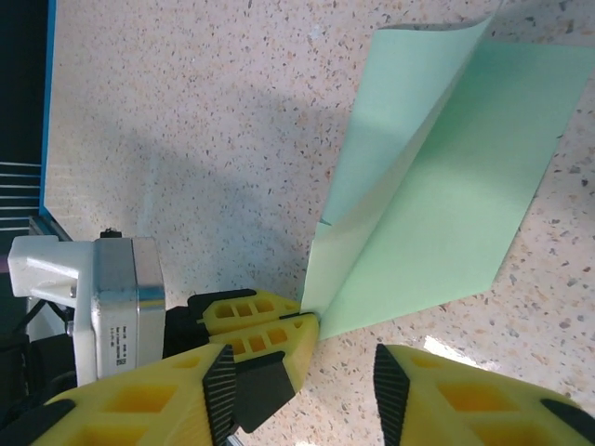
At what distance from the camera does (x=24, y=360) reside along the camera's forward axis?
190mm

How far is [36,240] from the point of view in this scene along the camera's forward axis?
0.145 m

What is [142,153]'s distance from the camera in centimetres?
34.6

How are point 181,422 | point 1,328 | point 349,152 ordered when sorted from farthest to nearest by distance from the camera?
1. point 1,328
2. point 349,152
3. point 181,422

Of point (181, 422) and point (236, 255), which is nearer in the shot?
point (181, 422)

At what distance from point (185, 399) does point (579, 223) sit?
14.7 cm

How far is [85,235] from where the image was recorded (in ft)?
1.491

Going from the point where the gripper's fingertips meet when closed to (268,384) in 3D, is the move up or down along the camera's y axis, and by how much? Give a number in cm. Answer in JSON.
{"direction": "down", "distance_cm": 4.4}

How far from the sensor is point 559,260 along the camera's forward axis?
139 millimetres

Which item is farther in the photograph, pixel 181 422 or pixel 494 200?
pixel 494 200

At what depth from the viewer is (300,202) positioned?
0.222m

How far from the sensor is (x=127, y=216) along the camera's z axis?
1.227 feet

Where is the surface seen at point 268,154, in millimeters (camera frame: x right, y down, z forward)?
(-20, -47, 237)

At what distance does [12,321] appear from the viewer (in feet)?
2.105

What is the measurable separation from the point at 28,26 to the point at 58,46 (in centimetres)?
8.2

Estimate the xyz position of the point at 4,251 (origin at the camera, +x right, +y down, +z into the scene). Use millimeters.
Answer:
(-488, 41, 596)

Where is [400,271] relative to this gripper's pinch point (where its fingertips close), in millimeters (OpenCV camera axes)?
(49, -12, 89)

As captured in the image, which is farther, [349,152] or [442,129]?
[349,152]

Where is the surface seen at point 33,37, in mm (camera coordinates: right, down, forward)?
(-381, -272, 518)

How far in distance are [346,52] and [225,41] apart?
108 mm

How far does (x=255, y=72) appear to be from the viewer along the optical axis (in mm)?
240

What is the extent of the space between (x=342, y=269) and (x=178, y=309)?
9.1 centimetres

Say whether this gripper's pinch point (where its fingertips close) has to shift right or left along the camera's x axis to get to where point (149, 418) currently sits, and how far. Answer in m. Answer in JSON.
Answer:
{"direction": "left", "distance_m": 0.025}

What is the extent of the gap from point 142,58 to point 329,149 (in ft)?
0.780

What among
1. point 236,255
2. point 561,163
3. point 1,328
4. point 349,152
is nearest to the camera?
point 561,163

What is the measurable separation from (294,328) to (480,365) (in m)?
0.091

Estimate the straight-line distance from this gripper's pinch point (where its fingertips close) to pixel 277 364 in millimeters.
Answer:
90
